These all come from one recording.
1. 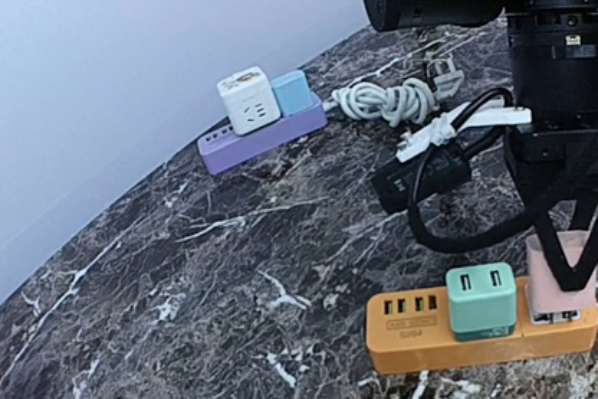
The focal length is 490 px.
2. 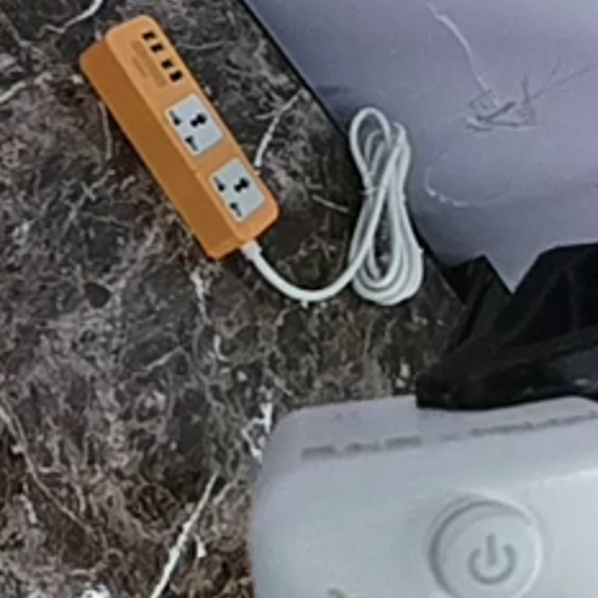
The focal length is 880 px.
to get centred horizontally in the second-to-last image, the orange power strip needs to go left.
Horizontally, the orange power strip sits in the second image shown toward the left.
